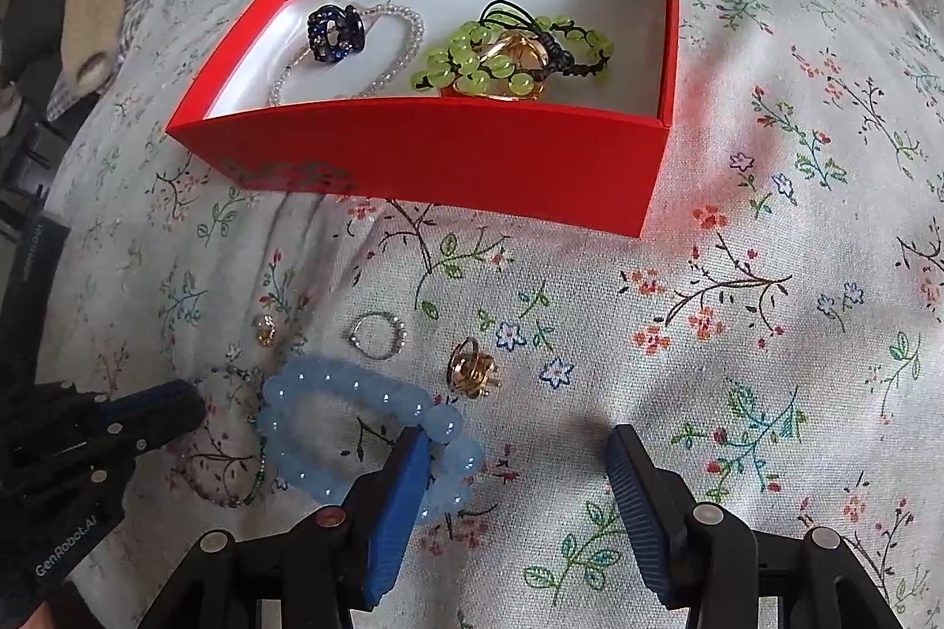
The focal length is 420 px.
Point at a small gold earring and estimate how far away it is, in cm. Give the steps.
Position in the image: (474, 371)
Edges: (453, 353), (489, 391)
Size in the image = sqrt((489 - 453)**2 + (391 - 353)**2) = 52 px
Actual size ~ 1.6 cm
Distance from the camera = focal length * actual size / size in the image = 420 * 1.6 / 52 = 12.9 cm
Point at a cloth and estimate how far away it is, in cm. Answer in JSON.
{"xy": [823, 331], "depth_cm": 11.2}
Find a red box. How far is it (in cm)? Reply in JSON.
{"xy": [379, 148], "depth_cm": 10.6}
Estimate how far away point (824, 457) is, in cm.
10.6
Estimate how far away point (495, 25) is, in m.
0.090
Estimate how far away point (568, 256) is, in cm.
12.6
